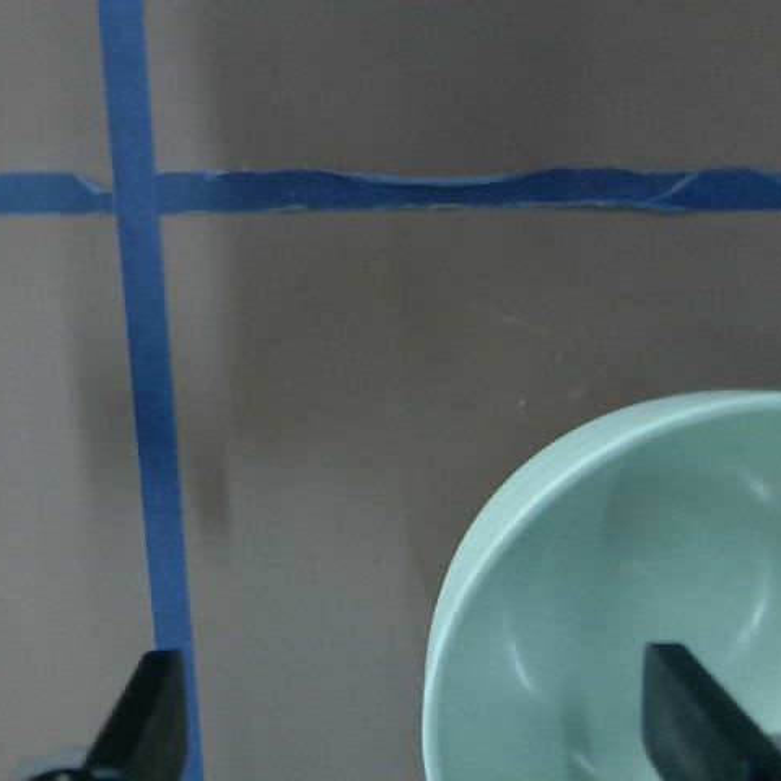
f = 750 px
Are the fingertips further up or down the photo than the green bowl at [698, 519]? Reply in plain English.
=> In the photo, the fingertips appear further down.
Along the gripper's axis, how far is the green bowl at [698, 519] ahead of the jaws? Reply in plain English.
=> Estimated 3.5 cm.
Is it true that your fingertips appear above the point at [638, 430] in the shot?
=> No.
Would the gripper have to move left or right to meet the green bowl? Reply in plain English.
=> The answer is right.
